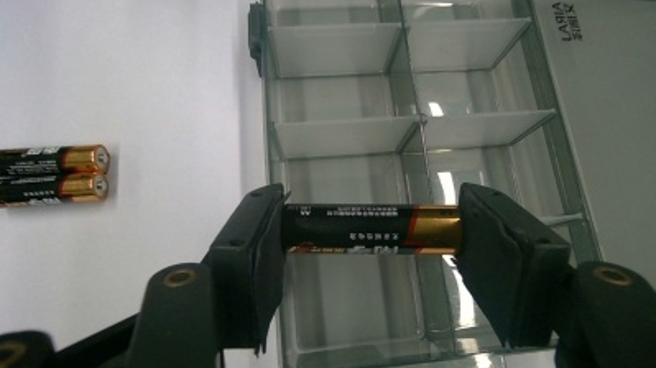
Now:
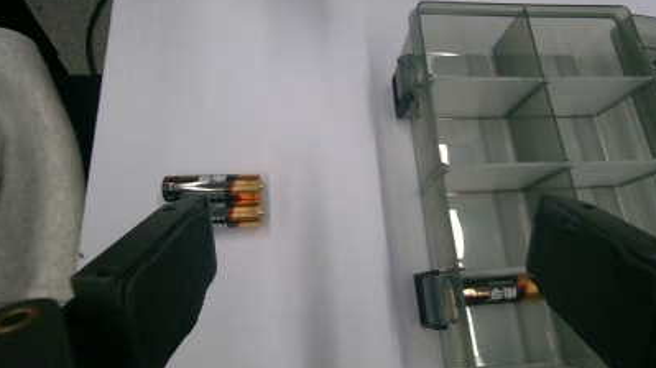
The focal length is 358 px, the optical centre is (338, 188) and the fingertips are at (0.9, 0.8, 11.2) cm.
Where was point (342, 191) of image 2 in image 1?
[198, 160]
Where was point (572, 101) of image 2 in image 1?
[459, 52]
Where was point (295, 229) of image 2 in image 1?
[142, 201]
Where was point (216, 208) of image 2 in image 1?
[40, 182]
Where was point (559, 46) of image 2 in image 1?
out of view
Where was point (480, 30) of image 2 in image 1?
out of view
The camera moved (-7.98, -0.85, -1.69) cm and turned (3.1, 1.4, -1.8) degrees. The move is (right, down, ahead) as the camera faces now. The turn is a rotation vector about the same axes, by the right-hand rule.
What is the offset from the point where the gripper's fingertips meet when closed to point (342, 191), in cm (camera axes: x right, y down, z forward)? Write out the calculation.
Same point in image 1: (198, 160)
Lens distortion: small
Corrected for the turn = (198, 160) rotated by (-3.1, -1.4, 1.8) degrees = (189, 175)
Shift in x = 189 - 342 = -153 px
Pixels from centre = 189 - 338 = -149 px
Depth = (focal length × move right - pixels from centre × move ahead) / shift = (358 × (-7.98) - (-149) × (-1.69)) / (-153) = (-2856.84 - 251.81) / (-153) = -3108.65 / (-153) = 20.3 cm
Right of the camera = (x - centre x) × depth / focal length = (342 - 338) × 20.3 / 358 = 0.2 cm
Down from the camera = (y - centre y) × depth / focal length = (191 - 188) × 20.3 / 358 = 0.2 cm
From the fingertips = (right, down, depth) - fingertips = (0.2, 0.2, 20.3) - (0.9, 0.8, 11.2) = (-0.7, -0.6, 9.1) cm
Between the fingers? no
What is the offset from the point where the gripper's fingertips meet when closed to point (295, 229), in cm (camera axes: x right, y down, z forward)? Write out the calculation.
Same point in image 1: (142, 201)
Lens distortion: small
Corrected for the turn = (142, 201) rotated by (-3.1, -1.4, 1.8) degrees = (129, 214)
Shift in x = 129 - 295 = -166 px
Pixels from centre = 129 - 338 = -209 px
Depth = (focal length × move right - pixels from centre × move ahead) / shift = (358 × (-7.98) - (-209) × (-1.69)) / (-166) = (-2856.84 - 353.21) / (-166) = -3210.05 / (-166) = 19.3 cm
Right of the camera = (x - centre x) × depth / focal length = (295 - 338) × 19.3 / 358 = -2.3 cm
Down from the camera = (y - centre y) × depth / focal length = (229 - 188) × 19.3 / 358 = 2.2 cm
From the fingertips = (right, down, depth) - fingertips = (-2.3, 2.2, 19.3) - (0.9, 0.8, 11.2) = (-3.2, 1.4, 8.1) cm
Between the fingers? no
